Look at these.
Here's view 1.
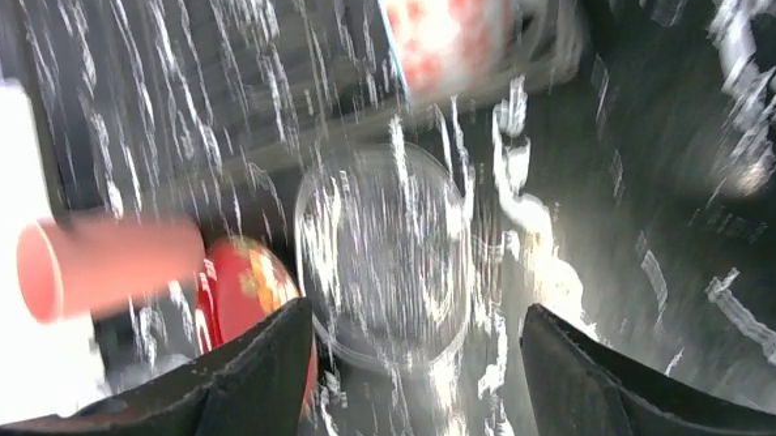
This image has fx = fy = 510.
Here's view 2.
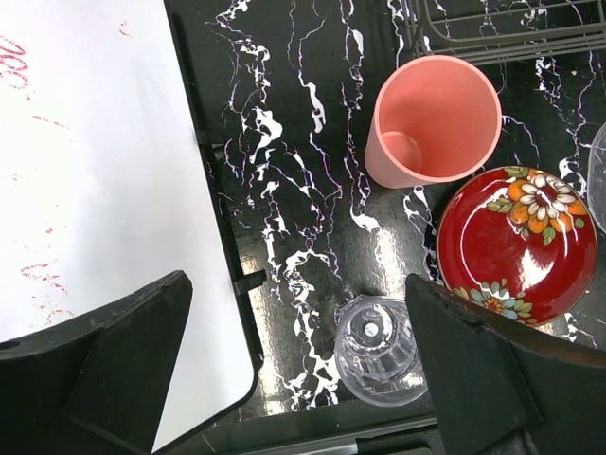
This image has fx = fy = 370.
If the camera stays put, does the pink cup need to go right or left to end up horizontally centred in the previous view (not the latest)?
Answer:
right
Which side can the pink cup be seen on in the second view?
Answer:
right
